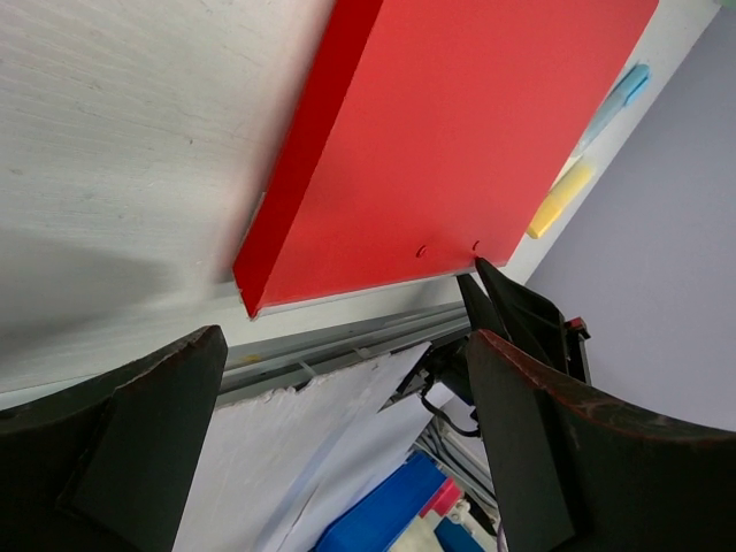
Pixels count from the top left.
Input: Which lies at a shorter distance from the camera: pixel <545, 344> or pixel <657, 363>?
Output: Pixel <545, 344> is closest.
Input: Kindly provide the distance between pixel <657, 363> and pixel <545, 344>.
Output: They're about 49.8 cm apart.
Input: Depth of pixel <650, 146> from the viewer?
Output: About 68.1 cm from the camera.
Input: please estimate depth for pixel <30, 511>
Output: Around 6.5 cm.
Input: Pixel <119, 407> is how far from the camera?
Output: The depth is 8.6 cm.
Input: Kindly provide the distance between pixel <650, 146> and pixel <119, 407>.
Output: I get 80.4 cm.
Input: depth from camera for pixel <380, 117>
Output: Roughly 16.2 cm from the viewpoint.
